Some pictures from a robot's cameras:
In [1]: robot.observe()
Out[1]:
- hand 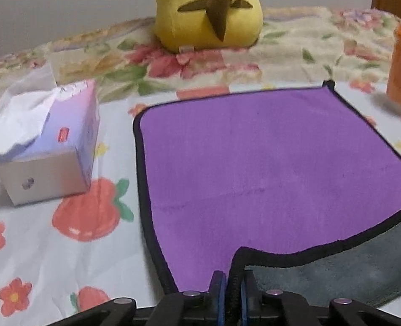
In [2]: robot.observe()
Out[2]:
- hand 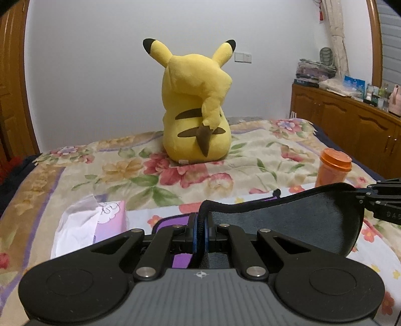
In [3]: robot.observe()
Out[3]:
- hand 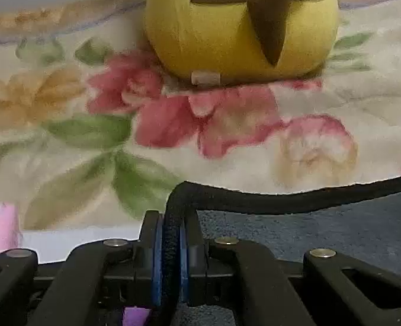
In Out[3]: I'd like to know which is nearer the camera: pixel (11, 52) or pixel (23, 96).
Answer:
pixel (23, 96)
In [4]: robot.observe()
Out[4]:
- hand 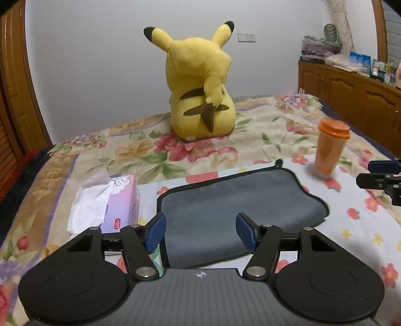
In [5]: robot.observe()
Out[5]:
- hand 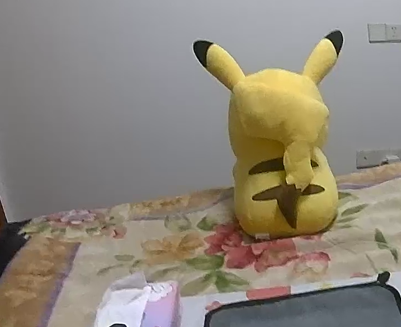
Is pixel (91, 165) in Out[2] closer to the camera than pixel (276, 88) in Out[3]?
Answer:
nope
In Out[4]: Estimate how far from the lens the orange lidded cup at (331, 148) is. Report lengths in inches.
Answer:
13.6 in
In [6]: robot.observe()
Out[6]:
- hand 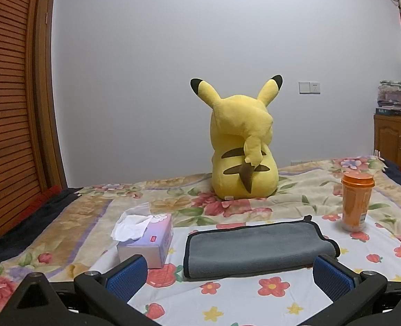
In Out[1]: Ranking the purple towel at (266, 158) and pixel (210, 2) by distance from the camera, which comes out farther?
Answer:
pixel (210, 2)
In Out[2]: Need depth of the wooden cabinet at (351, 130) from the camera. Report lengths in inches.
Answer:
42.7 in
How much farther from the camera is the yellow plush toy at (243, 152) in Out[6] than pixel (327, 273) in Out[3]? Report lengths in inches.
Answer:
30.5 in
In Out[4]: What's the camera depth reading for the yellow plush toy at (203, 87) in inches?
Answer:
22.0 in
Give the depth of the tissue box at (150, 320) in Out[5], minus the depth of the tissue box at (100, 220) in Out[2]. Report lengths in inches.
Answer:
10.9 in
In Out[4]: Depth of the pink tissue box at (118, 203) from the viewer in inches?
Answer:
11.8 in
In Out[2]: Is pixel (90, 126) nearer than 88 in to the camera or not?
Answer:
yep
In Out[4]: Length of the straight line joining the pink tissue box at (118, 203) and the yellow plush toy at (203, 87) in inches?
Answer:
17.5 in
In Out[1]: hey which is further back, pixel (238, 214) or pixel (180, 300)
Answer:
pixel (238, 214)
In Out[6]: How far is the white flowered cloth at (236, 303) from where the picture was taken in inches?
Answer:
14.1 in
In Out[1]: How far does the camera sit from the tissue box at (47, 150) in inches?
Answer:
10.5 in
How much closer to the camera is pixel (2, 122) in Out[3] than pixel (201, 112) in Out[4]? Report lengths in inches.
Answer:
4.8 in
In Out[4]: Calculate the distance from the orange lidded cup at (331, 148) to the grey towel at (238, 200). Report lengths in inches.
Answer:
9.7 in
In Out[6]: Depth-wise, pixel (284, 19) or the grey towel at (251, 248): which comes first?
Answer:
the grey towel at (251, 248)
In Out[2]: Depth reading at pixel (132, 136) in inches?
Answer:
32.1 in
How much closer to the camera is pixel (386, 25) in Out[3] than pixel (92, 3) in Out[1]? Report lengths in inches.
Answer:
30.0 in
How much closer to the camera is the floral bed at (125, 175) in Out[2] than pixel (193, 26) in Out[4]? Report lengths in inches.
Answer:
24.7 in
